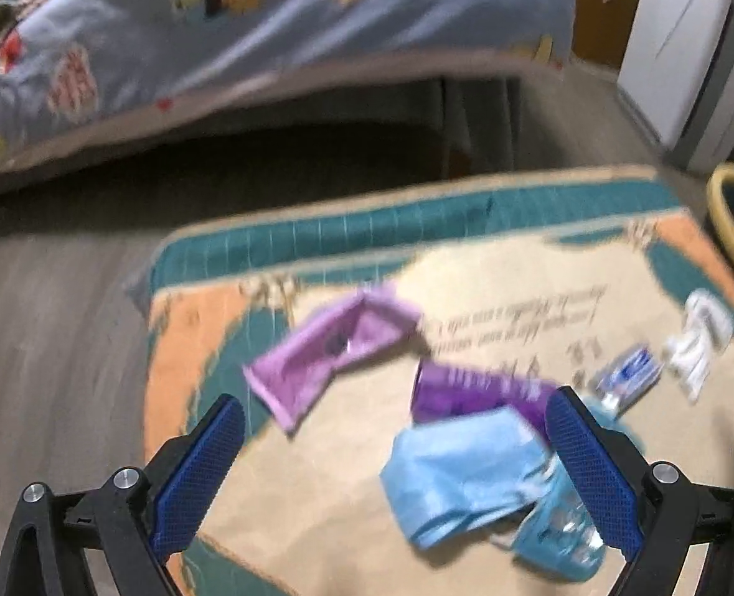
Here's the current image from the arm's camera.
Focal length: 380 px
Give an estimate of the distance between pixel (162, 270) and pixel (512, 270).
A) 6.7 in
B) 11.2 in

B) 11.2 in

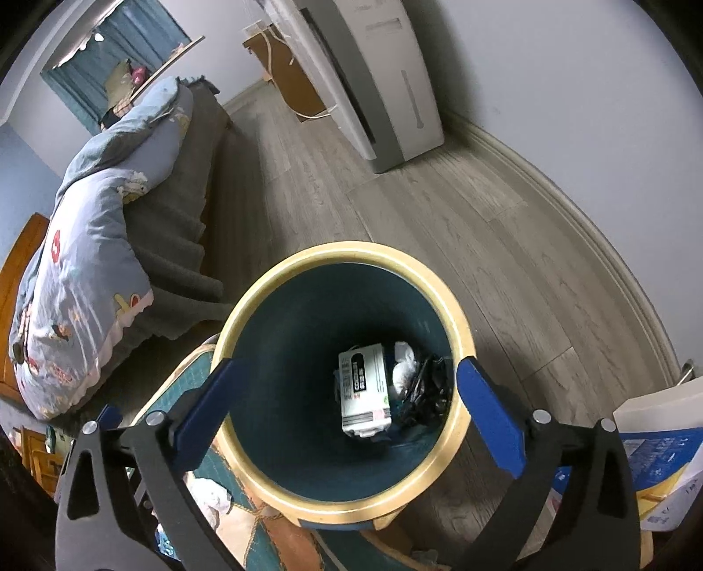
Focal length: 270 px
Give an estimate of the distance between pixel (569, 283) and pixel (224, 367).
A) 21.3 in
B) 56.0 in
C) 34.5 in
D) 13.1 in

A) 21.3 in

